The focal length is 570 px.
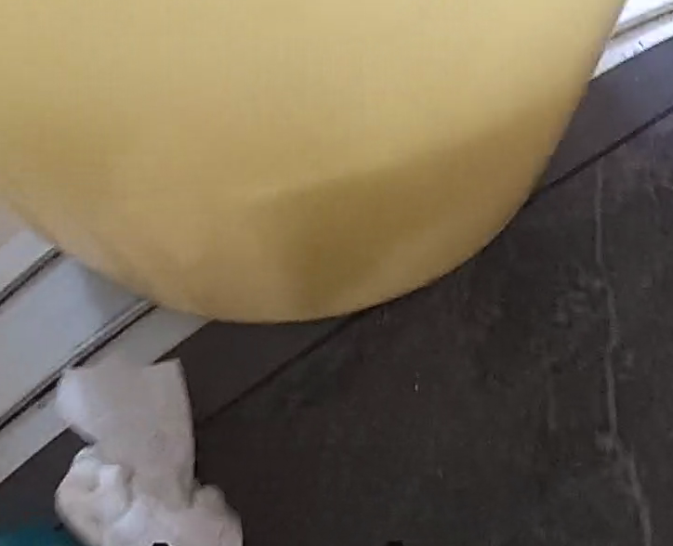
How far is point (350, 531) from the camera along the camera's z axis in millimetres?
159

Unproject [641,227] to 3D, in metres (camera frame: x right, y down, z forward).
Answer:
(0.108, -0.022, 0.185)

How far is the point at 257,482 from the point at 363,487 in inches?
1.30

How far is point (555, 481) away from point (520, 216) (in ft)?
0.285

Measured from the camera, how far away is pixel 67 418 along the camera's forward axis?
0.526ft

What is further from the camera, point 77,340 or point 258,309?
point 77,340

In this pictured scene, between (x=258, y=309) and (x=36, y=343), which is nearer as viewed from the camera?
(x=258, y=309)

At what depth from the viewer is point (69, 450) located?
173mm

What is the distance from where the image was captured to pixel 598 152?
0.194 m

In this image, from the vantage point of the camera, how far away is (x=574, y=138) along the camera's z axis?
19.6 cm

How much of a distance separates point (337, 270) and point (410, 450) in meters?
0.063

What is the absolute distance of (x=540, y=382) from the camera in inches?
6.71

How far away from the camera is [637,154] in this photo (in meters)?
0.193

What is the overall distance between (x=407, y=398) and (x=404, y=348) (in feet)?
0.051

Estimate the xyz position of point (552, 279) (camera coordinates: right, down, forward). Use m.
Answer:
(0.071, -0.001, 0.181)

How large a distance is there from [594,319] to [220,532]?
137mm

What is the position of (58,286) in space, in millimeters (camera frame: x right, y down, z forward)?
(-101, 1, 193)

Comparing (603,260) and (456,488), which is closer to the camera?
(456,488)

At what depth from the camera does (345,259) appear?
0.138 m

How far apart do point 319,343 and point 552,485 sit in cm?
8.6

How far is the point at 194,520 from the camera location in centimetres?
14.8
